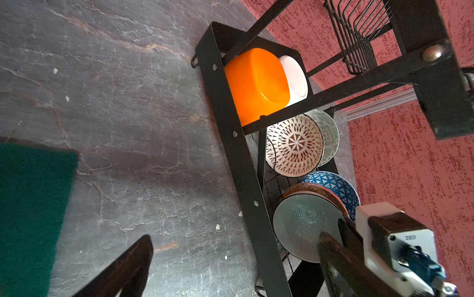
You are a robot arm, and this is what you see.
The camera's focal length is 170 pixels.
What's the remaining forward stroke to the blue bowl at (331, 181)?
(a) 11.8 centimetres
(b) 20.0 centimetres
(b) 20.0 centimetres

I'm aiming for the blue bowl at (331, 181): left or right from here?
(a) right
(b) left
(a) right

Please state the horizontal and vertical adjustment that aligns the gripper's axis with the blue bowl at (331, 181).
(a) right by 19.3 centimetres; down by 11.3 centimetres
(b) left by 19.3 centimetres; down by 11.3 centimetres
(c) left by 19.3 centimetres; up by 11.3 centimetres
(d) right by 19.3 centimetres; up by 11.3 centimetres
(a) right by 19.3 centimetres; down by 11.3 centimetres

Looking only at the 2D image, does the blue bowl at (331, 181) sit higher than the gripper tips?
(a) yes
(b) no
(a) yes

